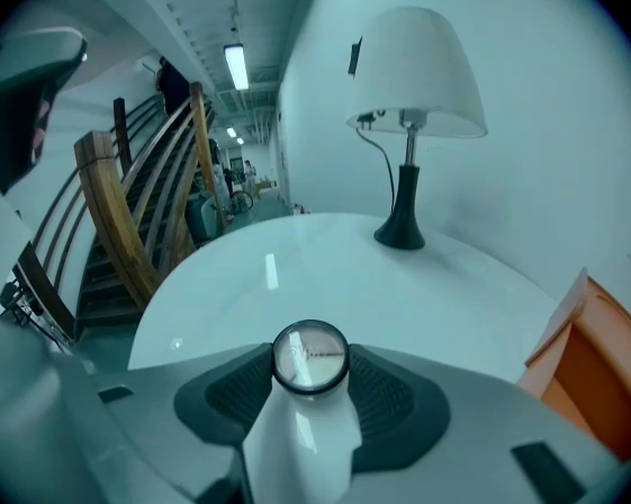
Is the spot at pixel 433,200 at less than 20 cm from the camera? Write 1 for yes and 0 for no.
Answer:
0
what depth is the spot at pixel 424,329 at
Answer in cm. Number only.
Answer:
14.3
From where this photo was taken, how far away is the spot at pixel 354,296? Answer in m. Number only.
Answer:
0.192
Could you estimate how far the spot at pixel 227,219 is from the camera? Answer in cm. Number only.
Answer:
301.6
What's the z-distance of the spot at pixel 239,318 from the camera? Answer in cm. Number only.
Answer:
16.8
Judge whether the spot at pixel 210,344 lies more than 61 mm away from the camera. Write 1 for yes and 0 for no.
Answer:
1
